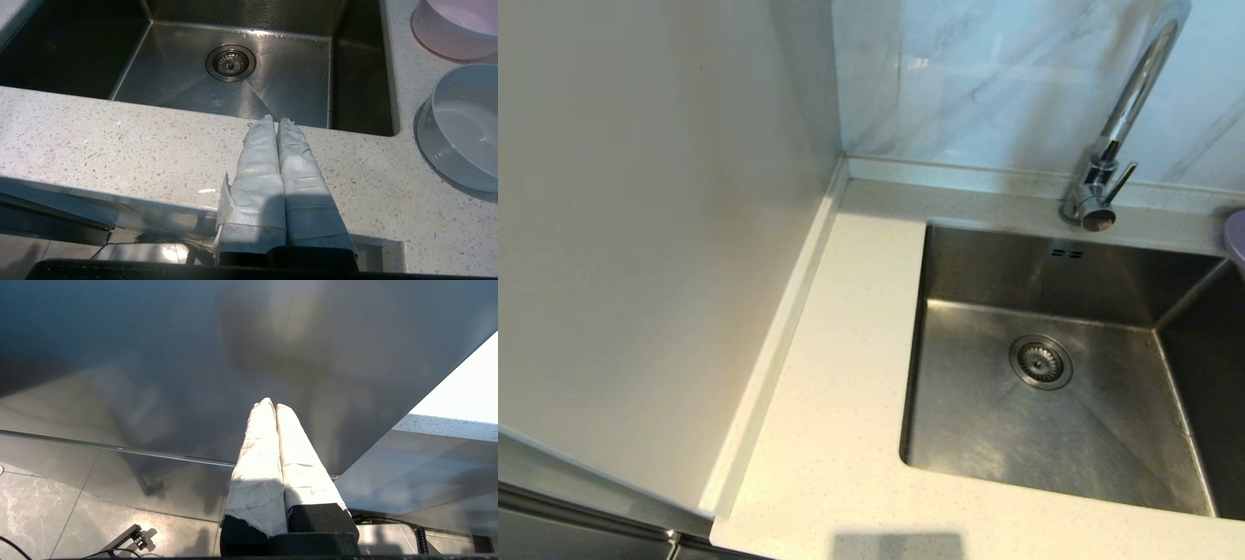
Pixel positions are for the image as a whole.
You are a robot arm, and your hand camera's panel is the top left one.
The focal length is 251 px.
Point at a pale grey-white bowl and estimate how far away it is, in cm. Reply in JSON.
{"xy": [463, 124], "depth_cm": 25.7}
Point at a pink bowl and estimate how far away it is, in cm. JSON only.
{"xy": [457, 27], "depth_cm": 26.7}
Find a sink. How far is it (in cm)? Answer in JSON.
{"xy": [233, 89], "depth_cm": 57.0}
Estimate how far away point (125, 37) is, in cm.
58.7
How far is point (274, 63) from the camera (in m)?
0.600
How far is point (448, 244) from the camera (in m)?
0.207
